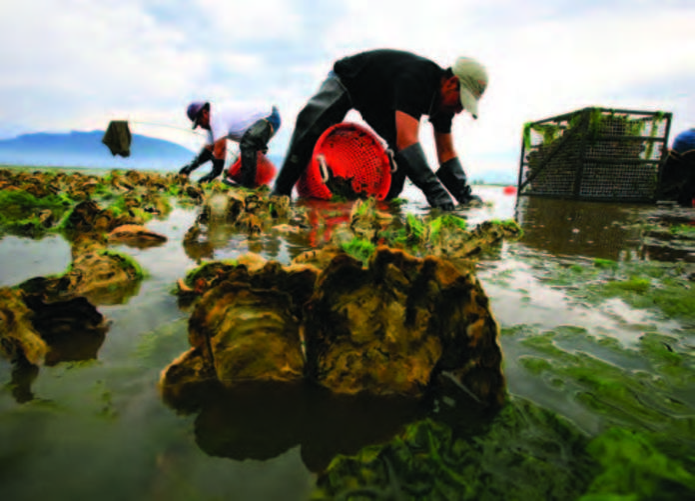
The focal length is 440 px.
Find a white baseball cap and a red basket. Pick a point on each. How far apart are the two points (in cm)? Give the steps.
White baseball cap: at (470, 82), depth: about 204.9 cm
Red basket: at (347, 164), depth: about 227.6 cm
Offset across the image: about 66.2 cm
Depth offset = 227.6 - 204.9 = 22.7 cm
Total distance = sqrt(offset across the image^2 + depth offset^2) = sqrt(66.2^2 + 22.7^2) = 70.0 cm
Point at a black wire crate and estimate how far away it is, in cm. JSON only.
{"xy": [594, 154], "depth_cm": 338.7}
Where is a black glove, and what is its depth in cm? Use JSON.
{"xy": [422, 176], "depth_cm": 196.4}
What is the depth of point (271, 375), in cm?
64.1
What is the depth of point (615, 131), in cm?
336.0
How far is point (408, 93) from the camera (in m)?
1.992
